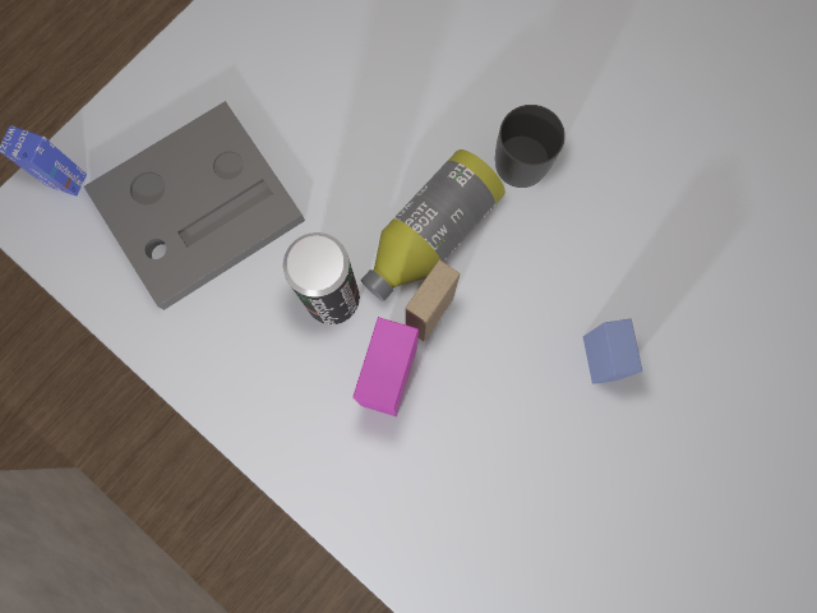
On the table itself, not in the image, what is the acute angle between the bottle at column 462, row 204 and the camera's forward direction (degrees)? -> 42
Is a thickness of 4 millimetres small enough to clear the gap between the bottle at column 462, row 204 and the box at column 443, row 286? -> yep
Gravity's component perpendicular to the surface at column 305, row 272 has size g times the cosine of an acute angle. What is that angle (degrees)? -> 0
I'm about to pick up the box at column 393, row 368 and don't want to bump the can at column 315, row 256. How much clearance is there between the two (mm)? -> 35
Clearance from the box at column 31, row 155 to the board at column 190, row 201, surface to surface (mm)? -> 12
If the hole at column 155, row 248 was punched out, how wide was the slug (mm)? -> 21
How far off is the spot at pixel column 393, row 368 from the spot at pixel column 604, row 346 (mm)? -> 189
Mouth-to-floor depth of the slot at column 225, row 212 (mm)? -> 6
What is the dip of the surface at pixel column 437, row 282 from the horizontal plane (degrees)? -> 0
